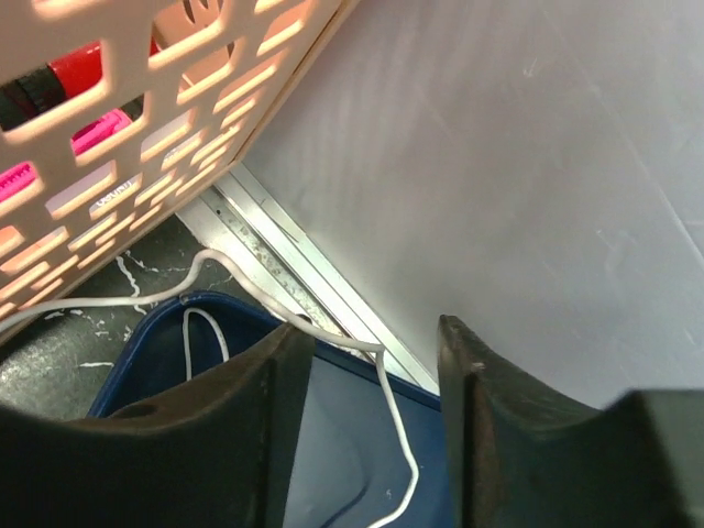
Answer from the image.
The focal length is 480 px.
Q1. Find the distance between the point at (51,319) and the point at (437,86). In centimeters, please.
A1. 16.1 centimeters

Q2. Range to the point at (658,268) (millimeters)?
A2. 117 millimeters

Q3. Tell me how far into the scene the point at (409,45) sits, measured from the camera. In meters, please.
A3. 0.124 meters

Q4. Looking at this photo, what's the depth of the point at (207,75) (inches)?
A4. 4.1 inches

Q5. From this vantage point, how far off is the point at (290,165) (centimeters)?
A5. 21.5 centimeters

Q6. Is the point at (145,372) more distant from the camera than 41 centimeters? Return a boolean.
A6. false

